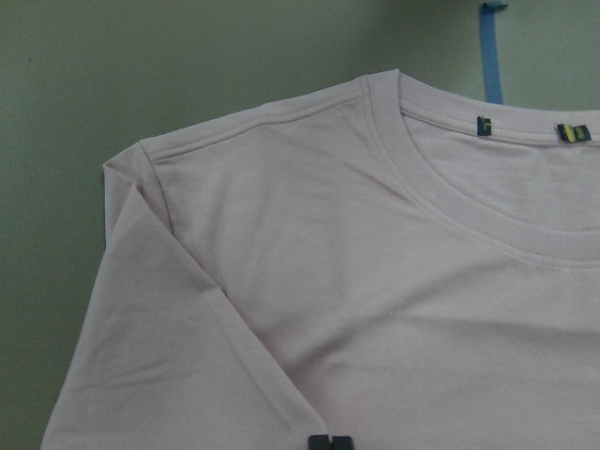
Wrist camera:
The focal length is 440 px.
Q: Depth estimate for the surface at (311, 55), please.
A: Looks like 268 mm.
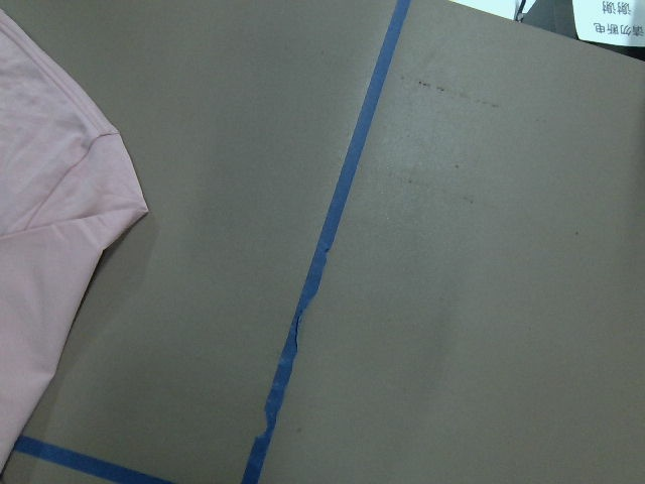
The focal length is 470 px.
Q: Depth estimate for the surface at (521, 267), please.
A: Looks like 338 mm.
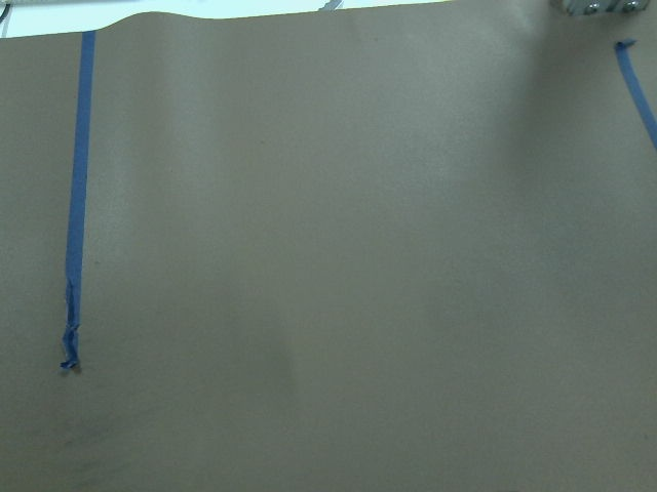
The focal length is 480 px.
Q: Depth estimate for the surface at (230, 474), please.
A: Looks like 250 mm.
